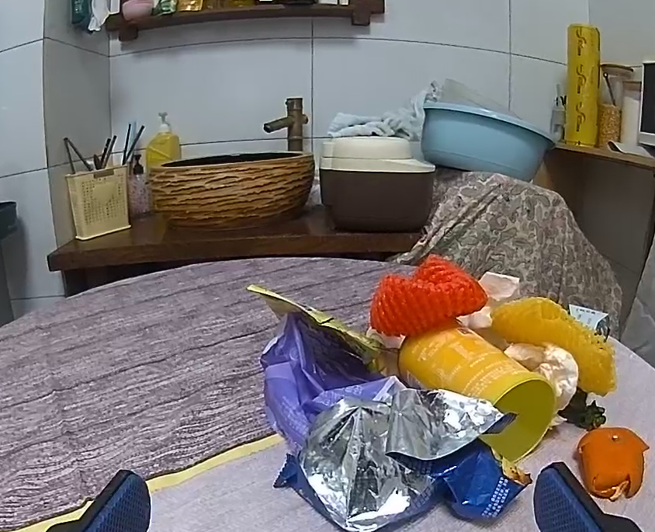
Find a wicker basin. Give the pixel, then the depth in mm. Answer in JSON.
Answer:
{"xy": [229, 186], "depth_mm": 927}

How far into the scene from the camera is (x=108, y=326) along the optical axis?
503 mm

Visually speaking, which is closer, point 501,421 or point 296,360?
point 501,421

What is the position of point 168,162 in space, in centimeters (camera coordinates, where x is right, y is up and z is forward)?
(-39.0, 26.2, 111.3)

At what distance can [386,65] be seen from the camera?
1.276 m

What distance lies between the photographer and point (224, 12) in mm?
1126

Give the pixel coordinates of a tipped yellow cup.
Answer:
(485, 388)

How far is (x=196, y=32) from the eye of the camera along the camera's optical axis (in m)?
1.207

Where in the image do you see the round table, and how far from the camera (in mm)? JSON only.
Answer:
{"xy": [109, 373], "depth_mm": 403}

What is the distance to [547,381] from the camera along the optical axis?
0.274 m

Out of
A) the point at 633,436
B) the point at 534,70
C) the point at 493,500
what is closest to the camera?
the point at 493,500

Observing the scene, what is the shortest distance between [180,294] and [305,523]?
0.409 metres

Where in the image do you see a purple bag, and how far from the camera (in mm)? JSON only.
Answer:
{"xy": [310, 377], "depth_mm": 324}

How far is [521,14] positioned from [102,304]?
138.9 cm

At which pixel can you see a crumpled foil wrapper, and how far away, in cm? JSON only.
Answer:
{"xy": [380, 458], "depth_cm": 23.3}

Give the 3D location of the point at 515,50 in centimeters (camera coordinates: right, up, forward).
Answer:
(56.0, 68.0, 127.6)

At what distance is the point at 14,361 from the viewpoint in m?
0.419

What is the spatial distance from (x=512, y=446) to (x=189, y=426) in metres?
0.230

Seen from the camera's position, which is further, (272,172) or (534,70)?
(534,70)

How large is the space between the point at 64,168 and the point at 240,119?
1.670 ft

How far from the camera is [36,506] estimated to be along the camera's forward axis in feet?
0.770

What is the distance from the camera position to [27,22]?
794mm
